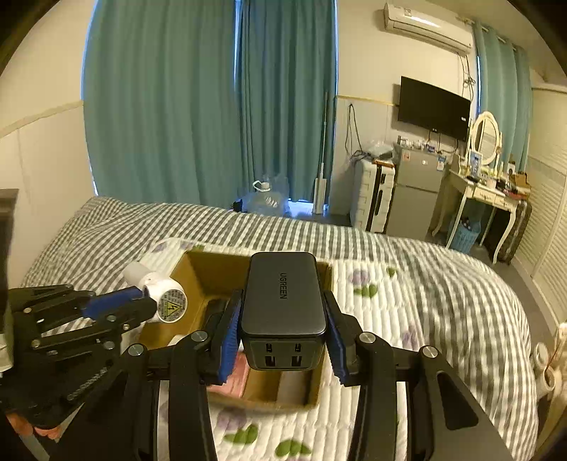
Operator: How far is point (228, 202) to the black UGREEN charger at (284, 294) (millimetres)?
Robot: About 2008 mm
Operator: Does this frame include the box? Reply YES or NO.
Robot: YES
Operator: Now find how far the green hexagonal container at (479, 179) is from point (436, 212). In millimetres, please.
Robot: This image doesn't seem to have a green hexagonal container in it.
